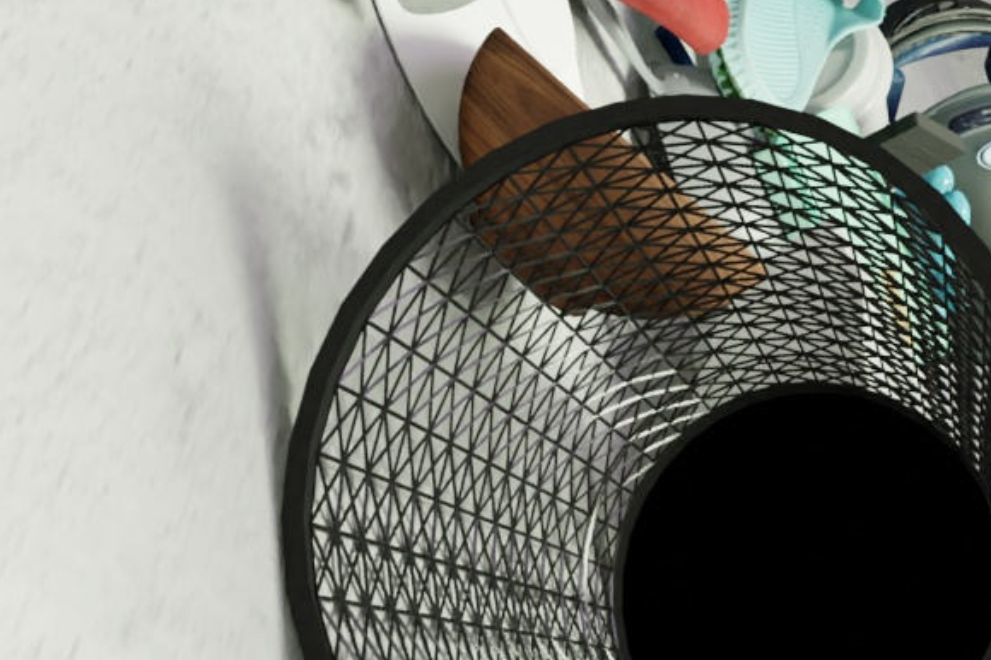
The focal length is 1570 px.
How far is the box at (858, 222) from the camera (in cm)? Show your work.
Edge pixels: (756, 130), (948, 350)
True span ≈ 18.9 cm
Apparent span = sqrt((948 - 756)^2 + (350 - 130)^2) = 292 px
Depth = focal length * true span / apparent span = 1570 * 18.9 / 292 = 101.6 cm
